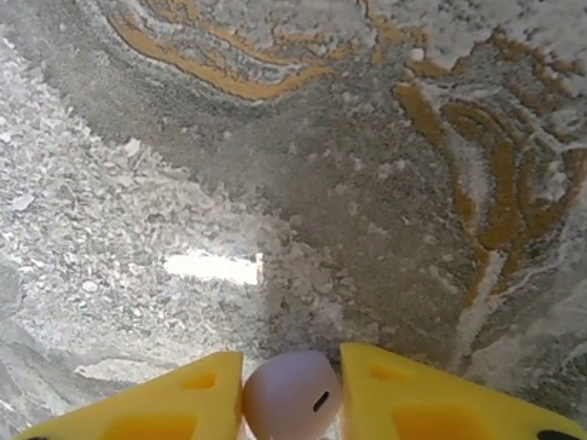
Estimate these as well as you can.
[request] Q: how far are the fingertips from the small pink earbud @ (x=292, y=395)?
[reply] Measured at the fingertips, my distance to the small pink earbud @ (x=292, y=395) is 0.7 centimeters.
